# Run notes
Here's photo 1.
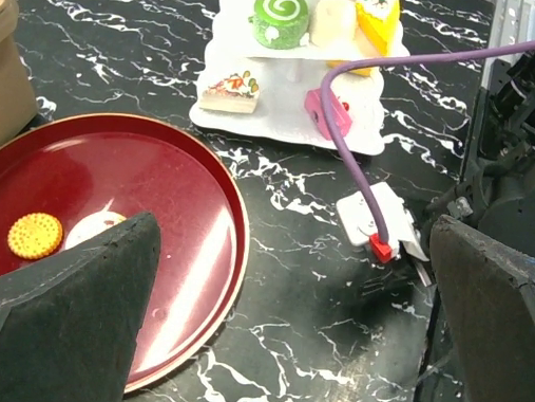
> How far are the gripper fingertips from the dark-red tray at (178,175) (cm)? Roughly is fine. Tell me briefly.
Roughly 41 centimetres.
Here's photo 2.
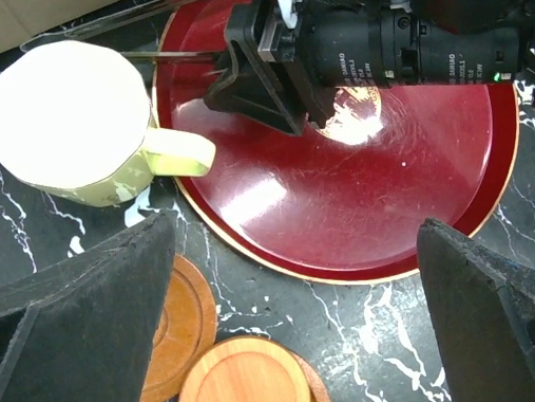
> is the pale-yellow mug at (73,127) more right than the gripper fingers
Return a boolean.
False
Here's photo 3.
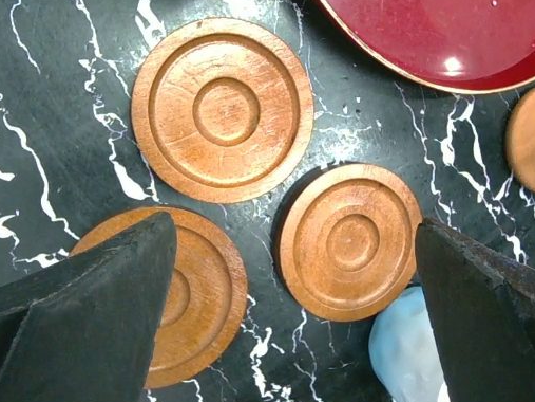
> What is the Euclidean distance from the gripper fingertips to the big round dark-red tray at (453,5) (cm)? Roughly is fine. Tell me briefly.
The big round dark-red tray at (453,5) is 25 centimetres away.
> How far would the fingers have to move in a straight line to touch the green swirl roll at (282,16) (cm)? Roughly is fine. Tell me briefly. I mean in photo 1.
36 centimetres in a straight line.
